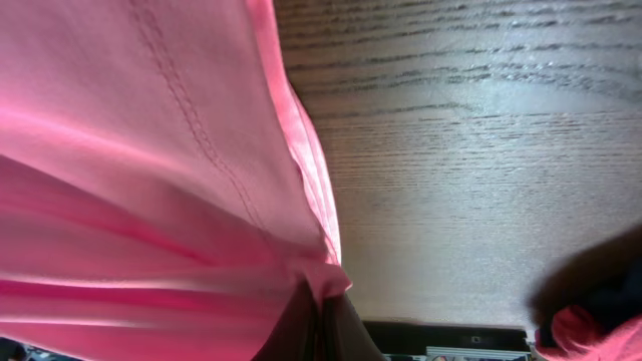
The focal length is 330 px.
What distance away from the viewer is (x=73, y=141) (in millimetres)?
109

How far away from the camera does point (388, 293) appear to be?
25.5 cm

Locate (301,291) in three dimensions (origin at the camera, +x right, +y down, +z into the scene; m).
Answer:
(-0.004, 0.029, 0.083)

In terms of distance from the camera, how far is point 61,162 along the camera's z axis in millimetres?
119

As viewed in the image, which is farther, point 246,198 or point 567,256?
point 567,256

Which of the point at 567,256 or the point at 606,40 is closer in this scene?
the point at 606,40

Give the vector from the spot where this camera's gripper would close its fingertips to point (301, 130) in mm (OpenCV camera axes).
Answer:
(-5, -51, 11)

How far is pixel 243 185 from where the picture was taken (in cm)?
11.9

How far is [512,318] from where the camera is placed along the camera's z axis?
0.292m

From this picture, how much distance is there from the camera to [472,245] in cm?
17.4

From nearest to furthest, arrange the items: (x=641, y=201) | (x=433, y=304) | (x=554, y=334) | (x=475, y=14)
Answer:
(x=475, y=14)
(x=641, y=201)
(x=554, y=334)
(x=433, y=304)

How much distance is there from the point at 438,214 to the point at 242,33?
0.375ft

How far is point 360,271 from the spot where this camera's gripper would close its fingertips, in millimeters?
131

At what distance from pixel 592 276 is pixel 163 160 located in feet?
0.804

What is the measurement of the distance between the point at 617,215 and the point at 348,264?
0.136m

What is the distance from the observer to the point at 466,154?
114 mm

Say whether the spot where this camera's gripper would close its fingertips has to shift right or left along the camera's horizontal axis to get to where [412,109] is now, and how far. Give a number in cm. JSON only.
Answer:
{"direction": "right", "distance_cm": 2.9}

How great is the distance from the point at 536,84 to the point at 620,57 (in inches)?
0.70

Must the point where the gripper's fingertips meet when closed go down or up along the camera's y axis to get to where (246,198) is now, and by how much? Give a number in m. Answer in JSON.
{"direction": "up", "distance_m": 0.028}

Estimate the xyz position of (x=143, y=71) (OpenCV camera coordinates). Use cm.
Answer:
(-4.8, -2.9, 8.8)

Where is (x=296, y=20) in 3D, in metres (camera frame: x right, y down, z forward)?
(-0.005, -0.039, 0.079)

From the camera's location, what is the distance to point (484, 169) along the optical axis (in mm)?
121

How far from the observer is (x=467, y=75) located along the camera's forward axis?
0.289ft

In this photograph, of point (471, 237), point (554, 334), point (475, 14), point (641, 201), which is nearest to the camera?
point (475, 14)

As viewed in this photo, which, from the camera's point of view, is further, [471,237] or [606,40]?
[471,237]

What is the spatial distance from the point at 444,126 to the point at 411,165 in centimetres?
2.2

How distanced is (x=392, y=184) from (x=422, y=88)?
0.049 m
